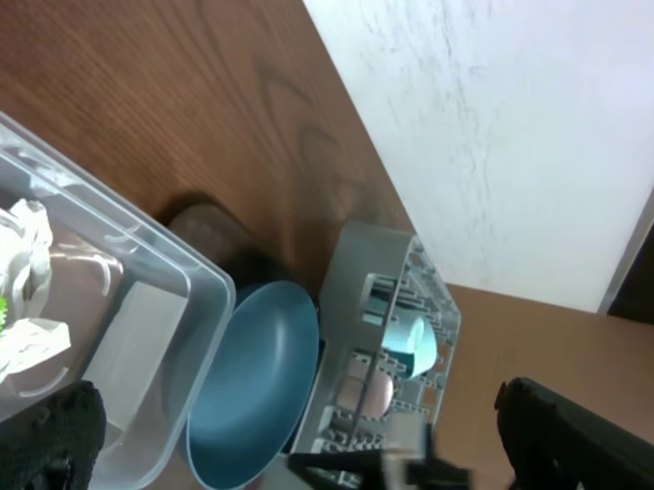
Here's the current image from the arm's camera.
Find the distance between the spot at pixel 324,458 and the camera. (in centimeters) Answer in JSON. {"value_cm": 35.7}
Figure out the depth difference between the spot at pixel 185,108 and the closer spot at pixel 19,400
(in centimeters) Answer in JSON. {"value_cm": 8.8}
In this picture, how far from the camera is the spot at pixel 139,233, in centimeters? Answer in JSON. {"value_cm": 24.1}
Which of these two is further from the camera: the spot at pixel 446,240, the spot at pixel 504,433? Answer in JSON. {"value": "spot at pixel 446,240"}
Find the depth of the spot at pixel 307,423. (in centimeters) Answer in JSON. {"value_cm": 53.7}
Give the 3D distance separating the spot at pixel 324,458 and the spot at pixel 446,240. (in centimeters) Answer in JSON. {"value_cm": 65.2}
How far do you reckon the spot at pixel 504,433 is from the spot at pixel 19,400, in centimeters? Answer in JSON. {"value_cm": 29.1}
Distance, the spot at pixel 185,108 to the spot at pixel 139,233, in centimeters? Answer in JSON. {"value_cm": 15.1}
